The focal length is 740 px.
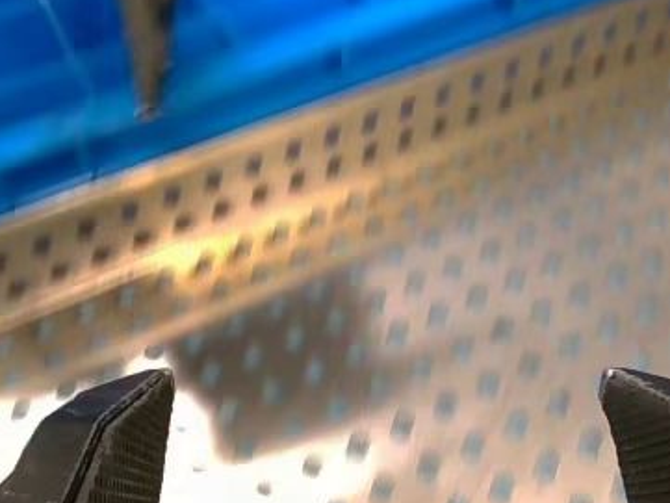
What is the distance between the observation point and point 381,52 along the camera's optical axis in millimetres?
260

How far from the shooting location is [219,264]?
244mm

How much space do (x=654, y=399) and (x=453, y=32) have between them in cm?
20.5

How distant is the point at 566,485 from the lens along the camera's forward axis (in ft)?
0.64

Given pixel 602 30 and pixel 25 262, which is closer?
pixel 25 262

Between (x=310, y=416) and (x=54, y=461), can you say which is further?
(x=310, y=416)

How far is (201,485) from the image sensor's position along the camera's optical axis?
19.6 cm

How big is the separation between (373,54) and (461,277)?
0.08m

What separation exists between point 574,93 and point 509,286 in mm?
100

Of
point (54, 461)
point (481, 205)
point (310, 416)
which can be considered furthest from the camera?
point (481, 205)

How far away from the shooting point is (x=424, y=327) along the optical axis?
9.00 inches

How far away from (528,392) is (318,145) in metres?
0.11

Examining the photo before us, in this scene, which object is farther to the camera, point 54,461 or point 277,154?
point 277,154

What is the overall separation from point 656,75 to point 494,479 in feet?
0.62

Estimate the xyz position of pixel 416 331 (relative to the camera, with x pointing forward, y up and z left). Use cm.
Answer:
(22.8, -2.5, -2.5)

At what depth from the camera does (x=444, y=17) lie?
0.26 m

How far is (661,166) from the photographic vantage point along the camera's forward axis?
0.27 m

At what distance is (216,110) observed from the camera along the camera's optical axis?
0.24m

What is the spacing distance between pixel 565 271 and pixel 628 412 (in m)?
0.15

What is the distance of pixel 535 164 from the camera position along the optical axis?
0.897ft

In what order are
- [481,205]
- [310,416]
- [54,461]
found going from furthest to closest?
[481,205], [310,416], [54,461]

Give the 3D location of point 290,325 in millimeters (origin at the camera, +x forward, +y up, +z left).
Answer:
(228, -24, 14)

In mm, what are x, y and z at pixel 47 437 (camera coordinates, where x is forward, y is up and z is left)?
(75, -20, 31)
